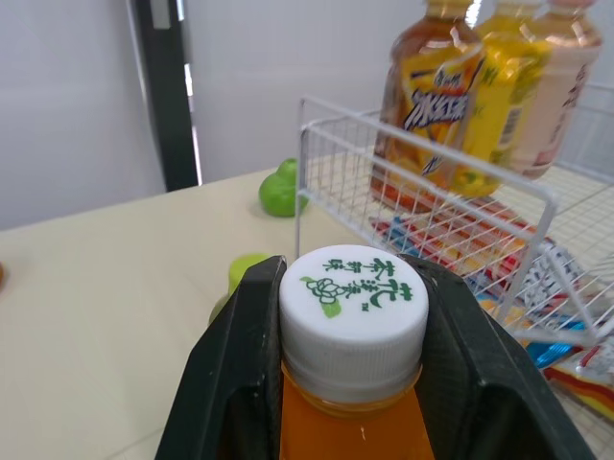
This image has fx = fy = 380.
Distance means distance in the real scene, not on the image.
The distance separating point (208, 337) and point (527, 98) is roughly 28 centimeters.
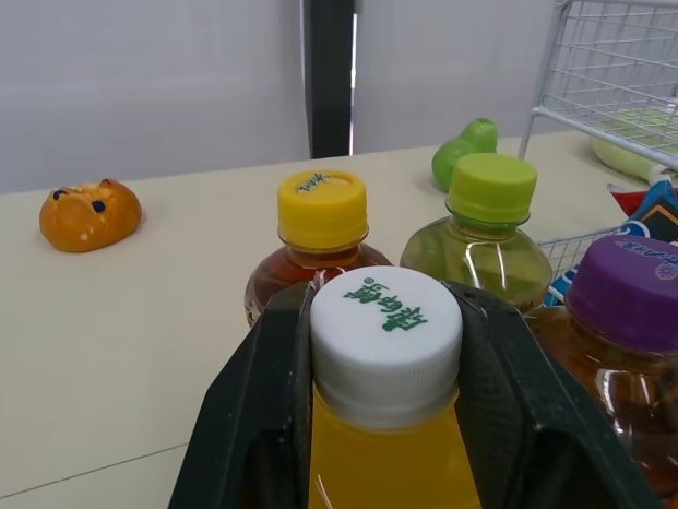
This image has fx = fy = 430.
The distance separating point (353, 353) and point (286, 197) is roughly 8 centimeters.
